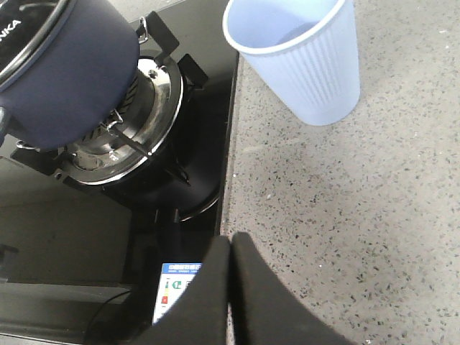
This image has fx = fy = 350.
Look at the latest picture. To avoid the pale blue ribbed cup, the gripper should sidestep left.
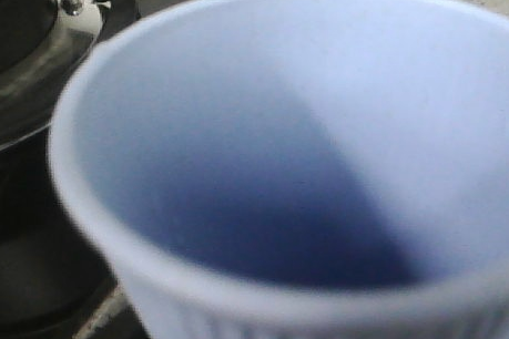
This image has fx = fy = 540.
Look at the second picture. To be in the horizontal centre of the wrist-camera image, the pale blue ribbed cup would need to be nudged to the left.
